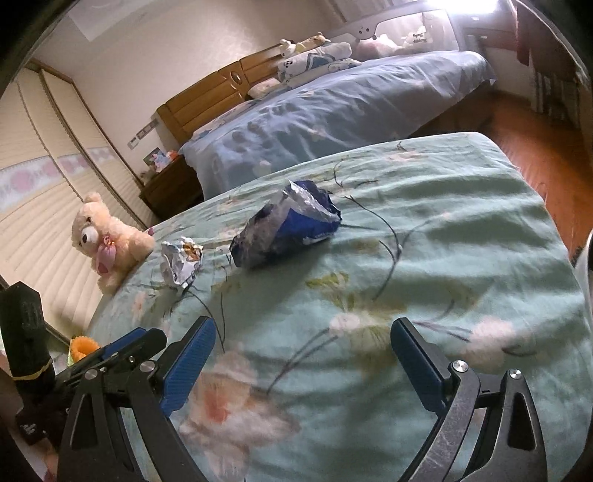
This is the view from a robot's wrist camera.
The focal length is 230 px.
Can you estimate how far the spot at x=469, y=273 is from the bag seen at x=285, y=223?
13.5 centimeters.

Could you work out the distance between the spot at x=319, y=120 and the spot at x=174, y=162?
173.3 centimeters.

is the bag seen at x=285, y=223 further away than 20 centimeters from cam
No.

Estimate the camera's range to the spot at x=469, y=273.
11.5 centimeters.

checking depth order, the spot at x=319, y=120 or the spot at x=174, y=162 nearer the camera?
The spot at x=319, y=120.

Which has the larger depth value, the spot at x=402, y=147 or the spot at x=235, y=75?
The spot at x=235, y=75.

Please identify which of the spot at x=347, y=142 and the spot at x=490, y=185 is nearest the camera.
The spot at x=490, y=185.

Any idea how far the spot at x=235, y=75 is from the spot at x=402, y=147?
235.0 centimeters.

